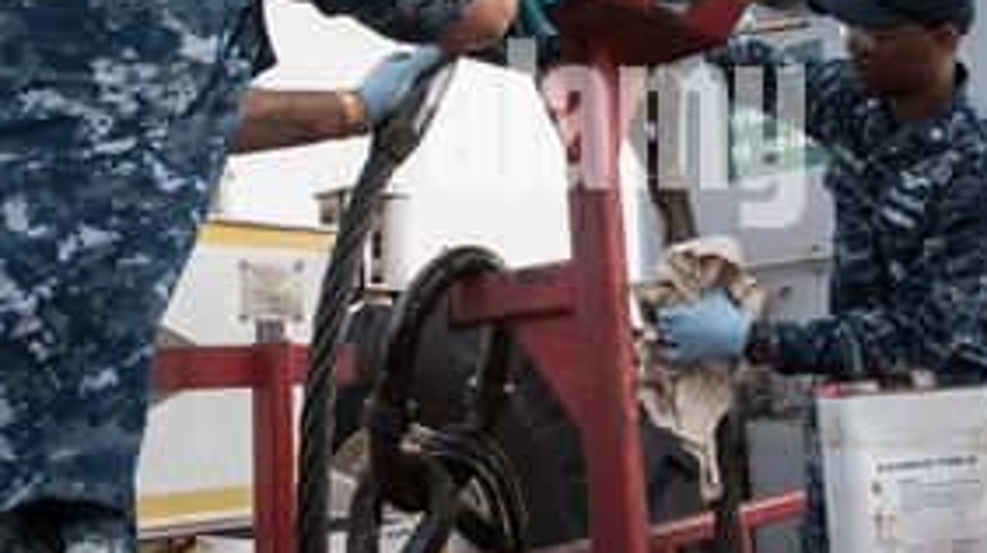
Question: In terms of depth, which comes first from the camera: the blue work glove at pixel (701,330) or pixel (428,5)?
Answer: pixel (428,5)

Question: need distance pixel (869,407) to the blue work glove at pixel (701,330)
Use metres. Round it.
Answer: 0.4 m

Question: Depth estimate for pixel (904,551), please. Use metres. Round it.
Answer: 1.7 m

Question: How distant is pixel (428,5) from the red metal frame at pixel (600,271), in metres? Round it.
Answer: 0.4 m

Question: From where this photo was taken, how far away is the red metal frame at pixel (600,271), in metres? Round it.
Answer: 1.7 m

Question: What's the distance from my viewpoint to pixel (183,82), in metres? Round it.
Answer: 1.6 m

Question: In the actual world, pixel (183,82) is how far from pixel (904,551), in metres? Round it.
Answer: 1.0 m

